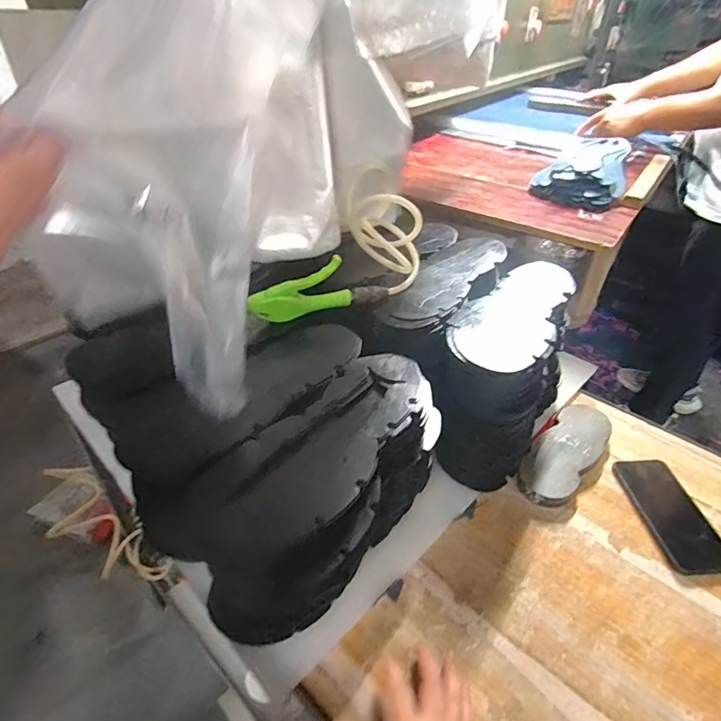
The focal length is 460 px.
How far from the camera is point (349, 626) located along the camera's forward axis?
1.577 feet

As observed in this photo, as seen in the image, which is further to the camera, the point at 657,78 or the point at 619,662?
the point at 657,78

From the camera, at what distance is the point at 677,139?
126.0 centimetres

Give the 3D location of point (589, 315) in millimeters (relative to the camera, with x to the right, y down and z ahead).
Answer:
(1017, -202, 2045)

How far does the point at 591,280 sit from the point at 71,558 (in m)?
2.067

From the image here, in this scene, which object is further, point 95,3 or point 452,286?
point 452,286

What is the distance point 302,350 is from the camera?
55.5 cm

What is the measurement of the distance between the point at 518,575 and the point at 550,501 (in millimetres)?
110

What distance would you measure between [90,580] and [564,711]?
119.9cm

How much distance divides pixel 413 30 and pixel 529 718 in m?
0.662

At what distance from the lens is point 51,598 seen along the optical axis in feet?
3.846

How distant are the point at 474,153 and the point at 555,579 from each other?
3.320 ft

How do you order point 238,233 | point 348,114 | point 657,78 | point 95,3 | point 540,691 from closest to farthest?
point 95,3, point 238,233, point 540,691, point 348,114, point 657,78

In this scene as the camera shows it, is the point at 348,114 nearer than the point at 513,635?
No

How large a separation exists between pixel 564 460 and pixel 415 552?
0.816ft

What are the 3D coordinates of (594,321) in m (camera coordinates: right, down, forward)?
(1.046, -0.173, 2.056)

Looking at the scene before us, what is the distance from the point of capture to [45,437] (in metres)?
1.488

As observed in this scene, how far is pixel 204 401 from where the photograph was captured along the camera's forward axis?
1.121 ft

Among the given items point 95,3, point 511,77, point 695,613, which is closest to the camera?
point 95,3

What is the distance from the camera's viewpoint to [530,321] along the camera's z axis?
0.583m

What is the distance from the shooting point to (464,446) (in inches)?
23.77

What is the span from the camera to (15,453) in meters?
1.451

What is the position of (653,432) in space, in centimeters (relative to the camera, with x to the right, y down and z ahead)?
(44.7, 11.0, 70.2)
